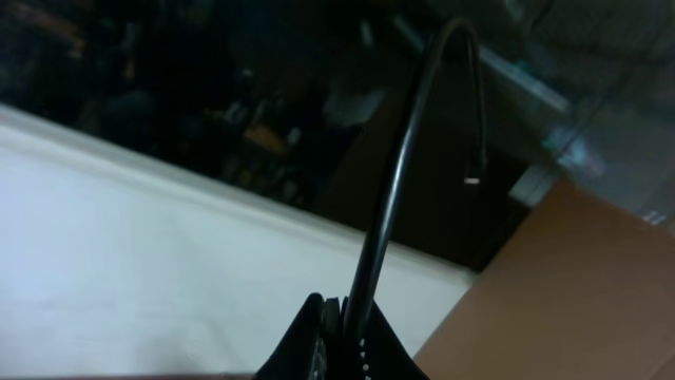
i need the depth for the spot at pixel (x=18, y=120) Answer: 38.0cm.
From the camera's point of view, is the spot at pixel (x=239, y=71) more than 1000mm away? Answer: No.
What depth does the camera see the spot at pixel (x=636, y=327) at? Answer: 74.3cm.
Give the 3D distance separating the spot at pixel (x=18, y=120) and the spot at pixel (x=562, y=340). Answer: 110.6cm.
